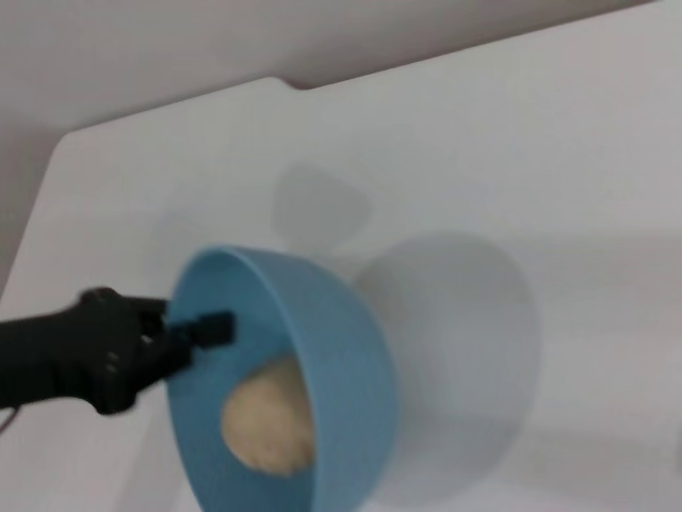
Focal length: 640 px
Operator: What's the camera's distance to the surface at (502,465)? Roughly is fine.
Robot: Close to 0.32 meters.
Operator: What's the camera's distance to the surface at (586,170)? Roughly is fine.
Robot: Close to 0.35 meters.
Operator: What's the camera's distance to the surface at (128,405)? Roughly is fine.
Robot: Close to 0.34 meters.
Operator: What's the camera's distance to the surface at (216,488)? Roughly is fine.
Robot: Close to 0.37 meters.
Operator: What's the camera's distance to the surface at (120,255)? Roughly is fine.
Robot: Close to 0.62 meters.
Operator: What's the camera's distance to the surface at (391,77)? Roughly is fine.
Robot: Close to 0.47 meters.
